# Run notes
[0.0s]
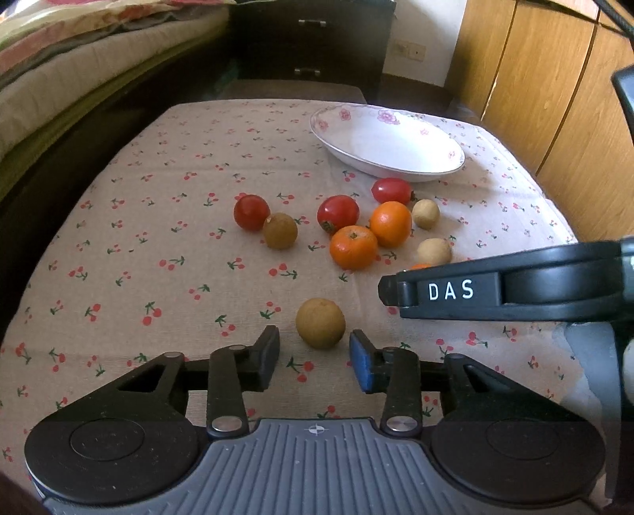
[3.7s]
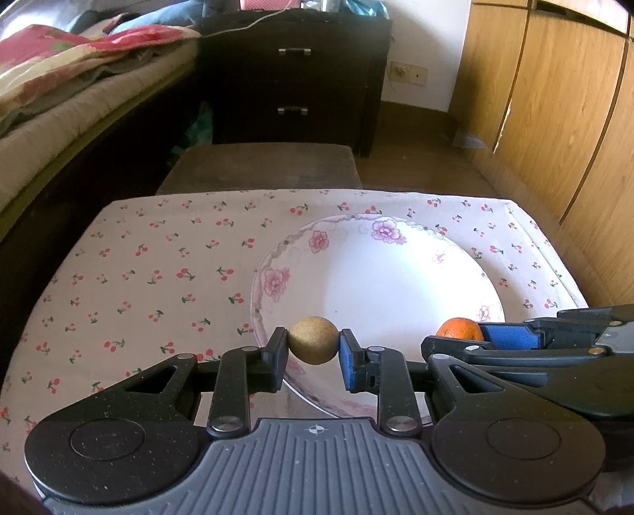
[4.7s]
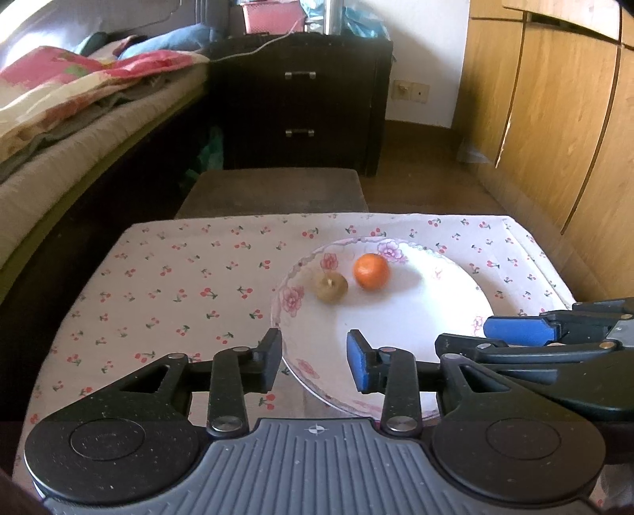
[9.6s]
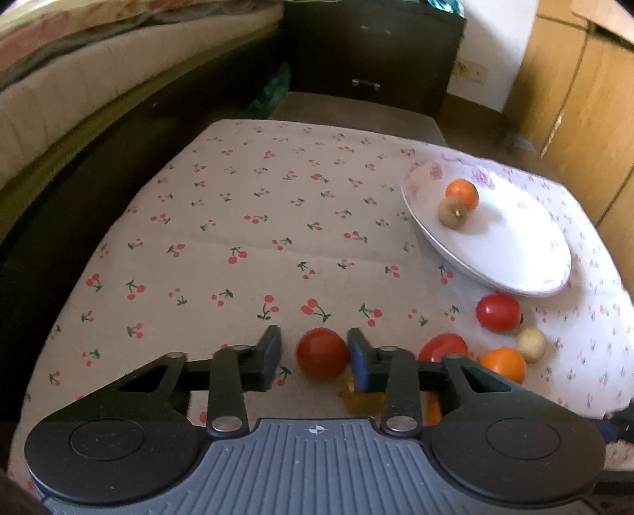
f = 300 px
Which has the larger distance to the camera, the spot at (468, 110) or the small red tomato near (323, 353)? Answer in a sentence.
That would be the spot at (468, 110).
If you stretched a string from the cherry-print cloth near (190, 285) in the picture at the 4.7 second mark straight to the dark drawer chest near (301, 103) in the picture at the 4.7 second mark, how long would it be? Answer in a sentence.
My estimate is 76.4 centimetres.
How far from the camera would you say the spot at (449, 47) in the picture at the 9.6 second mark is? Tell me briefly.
Somewhere near 68.3 centimetres.
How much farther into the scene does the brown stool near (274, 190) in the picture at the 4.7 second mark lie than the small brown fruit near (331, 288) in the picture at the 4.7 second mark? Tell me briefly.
Close to 17.0 centimetres.
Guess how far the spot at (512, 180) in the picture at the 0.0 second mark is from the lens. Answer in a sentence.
It's roughly 34.8 centimetres from the lens.
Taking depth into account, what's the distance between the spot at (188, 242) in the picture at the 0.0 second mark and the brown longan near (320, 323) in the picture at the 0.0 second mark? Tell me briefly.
12.4 centimetres or so.
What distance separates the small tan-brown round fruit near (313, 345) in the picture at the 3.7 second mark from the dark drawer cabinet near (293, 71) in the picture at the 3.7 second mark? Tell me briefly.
86.5 centimetres or so.
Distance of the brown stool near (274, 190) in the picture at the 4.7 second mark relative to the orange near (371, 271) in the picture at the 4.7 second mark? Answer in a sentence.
The distance is about 24.0 centimetres.
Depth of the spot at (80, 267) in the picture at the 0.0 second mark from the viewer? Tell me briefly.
Estimated at 17.9 centimetres.
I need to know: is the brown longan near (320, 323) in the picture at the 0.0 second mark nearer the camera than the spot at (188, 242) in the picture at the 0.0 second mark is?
yes
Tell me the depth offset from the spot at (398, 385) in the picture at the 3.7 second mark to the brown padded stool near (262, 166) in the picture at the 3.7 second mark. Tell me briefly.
Approximately 31.9 centimetres.
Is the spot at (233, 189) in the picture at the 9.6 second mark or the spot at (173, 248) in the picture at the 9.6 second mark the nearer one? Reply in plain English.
The spot at (173, 248) in the picture at the 9.6 second mark, I think.
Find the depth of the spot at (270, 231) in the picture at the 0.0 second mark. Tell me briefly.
20.8 centimetres from the camera.
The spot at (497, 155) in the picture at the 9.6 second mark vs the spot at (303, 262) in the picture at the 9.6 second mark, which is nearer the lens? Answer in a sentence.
That would be the spot at (303, 262) in the picture at the 9.6 second mark.
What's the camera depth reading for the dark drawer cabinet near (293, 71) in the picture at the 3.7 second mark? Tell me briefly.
Around 74.2 centimetres.
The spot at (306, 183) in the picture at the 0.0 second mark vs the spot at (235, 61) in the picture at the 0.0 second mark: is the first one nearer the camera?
yes
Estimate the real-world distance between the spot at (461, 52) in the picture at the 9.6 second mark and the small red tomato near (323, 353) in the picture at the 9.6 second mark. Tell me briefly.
Around 145.4 centimetres, point to point.
